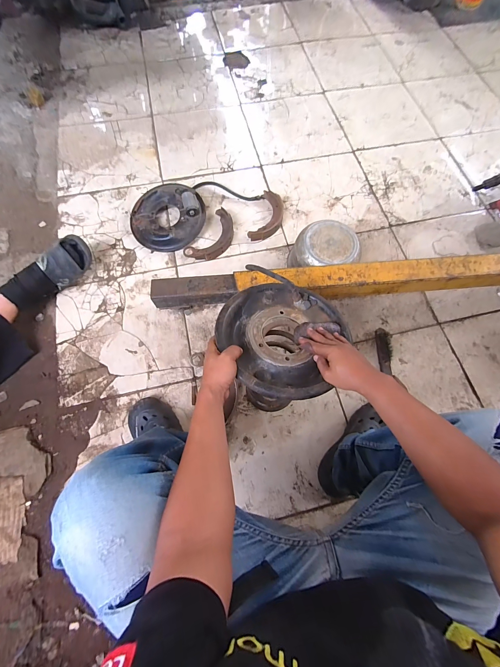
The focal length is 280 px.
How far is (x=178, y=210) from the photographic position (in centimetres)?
101.0

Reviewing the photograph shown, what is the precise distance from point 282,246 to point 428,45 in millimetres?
1405

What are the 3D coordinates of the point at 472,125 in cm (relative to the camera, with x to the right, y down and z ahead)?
(96.7, -90.3, 119.8)

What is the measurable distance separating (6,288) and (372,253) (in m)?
1.173

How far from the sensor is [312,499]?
2.326 feet

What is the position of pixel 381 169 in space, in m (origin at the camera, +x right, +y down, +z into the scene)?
(0.535, -0.666, 1.123)

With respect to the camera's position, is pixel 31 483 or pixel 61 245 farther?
pixel 61 245

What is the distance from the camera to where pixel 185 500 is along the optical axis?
0.325m

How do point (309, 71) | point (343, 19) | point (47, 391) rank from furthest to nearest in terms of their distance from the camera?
1. point (343, 19)
2. point (309, 71)
3. point (47, 391)

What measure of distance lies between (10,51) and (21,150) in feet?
2.159

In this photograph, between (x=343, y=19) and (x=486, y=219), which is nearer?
(x=486, y=219)

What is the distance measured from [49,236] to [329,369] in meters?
1.074

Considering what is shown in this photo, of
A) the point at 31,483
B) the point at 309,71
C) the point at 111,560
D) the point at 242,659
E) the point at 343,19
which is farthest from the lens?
the point at 343,19

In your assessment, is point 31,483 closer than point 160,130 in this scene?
Yes

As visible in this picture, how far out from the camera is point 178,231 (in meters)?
0.952

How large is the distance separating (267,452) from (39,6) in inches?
94.00

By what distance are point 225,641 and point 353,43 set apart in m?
2.153

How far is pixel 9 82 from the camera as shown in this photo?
124.4 cm

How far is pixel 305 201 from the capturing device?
105.4cm

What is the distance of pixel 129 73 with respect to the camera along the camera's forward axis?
1299 millimetres

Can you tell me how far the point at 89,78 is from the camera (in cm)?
127.2

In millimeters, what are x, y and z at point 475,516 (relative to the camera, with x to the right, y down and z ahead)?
(250, 202, 305)

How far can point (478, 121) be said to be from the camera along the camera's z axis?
1208mm
